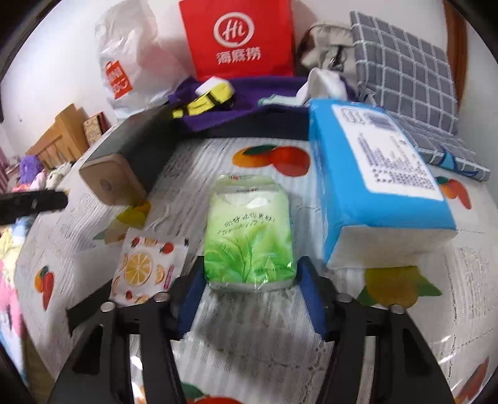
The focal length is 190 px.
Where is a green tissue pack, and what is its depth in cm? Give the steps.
Position in the image: (249, 236)
Endpoints: (205, 233), (290, 229)
Apparent span = sqrt((290 - 205)**2 + (233 - 229)**2) = 85 px
Actual span ~ 5.4 cm
Depth = focal length * actual span / apparent span = 190 * 5.4 / 85 = 12.1 cm
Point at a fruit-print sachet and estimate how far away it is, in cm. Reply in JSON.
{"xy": [146, 267], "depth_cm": 12.1}
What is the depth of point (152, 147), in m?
0.184
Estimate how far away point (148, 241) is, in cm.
13.7
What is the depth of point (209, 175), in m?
0.193
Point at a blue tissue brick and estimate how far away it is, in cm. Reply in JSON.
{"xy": [373, 193], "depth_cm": 8.4}
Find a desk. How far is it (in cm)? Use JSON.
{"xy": [274, 326], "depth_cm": 10.0}
